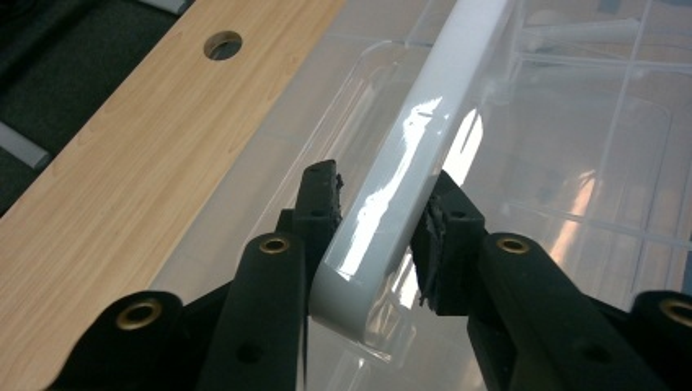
Operator: depth check: point (139,114) vs point (102,92), which is farther
Answer in JSON.
Robot: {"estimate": "point (102,92)"}
Operator: distance camera point (95,54)
Use inches. Answer in JSON.
Robot: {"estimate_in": 53.8}
Operator: Which is nearer to the camera, would you say: point (541,219) or point (601,56)? Answer in JSON.
Robot: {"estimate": "point (541,219)"}
Operator: Say how far point (95,54) is from point (102,92). Use inches. Answer in JSON.
Robot: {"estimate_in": 8.0}
